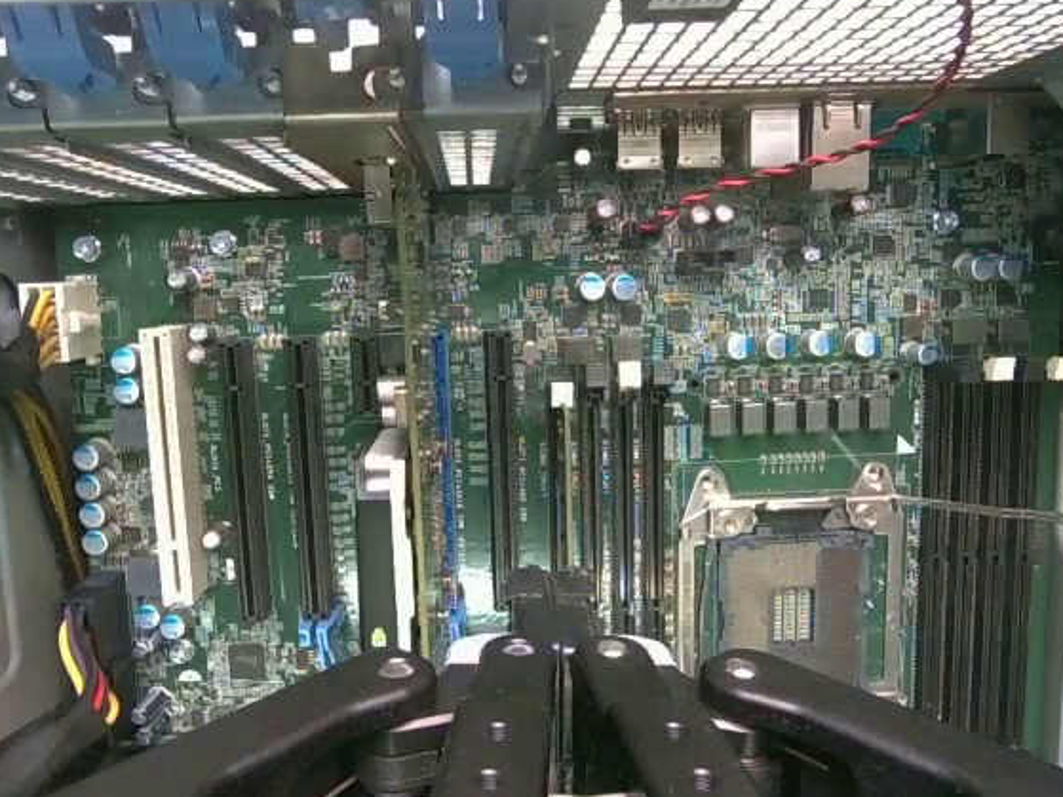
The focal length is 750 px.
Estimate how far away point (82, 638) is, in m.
0.212
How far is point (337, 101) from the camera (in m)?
0.124
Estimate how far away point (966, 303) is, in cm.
24.3
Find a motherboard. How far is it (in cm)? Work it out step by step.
Pixel: (348, 419)
Edge pixels: (81, 479), (926, 408)
Apparent span = sqrt((926 - 81)^2 + (479 - 408)^2) = 848 px
Real span: about 27.2 cm
Depth = focal length * real span / apparent span = 750 * 27.2 / 848 = 24.1 cm
